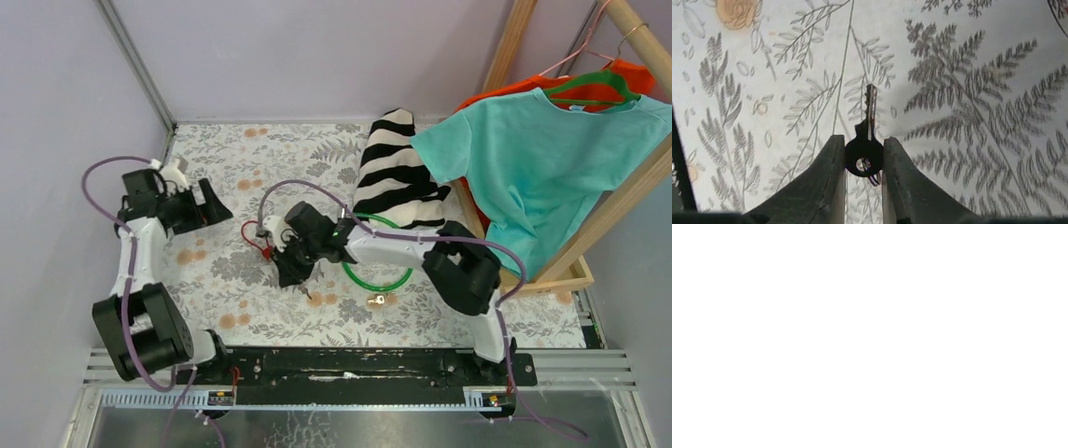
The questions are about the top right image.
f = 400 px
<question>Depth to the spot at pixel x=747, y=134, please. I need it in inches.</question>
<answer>About 8.5 in.</answer>
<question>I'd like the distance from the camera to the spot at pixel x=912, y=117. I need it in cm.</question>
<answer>That's 18.2 cm.</answer>
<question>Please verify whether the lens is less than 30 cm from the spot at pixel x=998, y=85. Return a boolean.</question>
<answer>true</answer>
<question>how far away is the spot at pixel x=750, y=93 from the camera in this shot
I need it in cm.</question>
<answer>21.2 cm, roughly.</answer>
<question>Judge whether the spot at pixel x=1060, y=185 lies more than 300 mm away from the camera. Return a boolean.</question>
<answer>false</answer>
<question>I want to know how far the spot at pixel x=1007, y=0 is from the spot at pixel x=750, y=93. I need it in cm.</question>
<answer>Estimated: 13.4 cm.</answer>
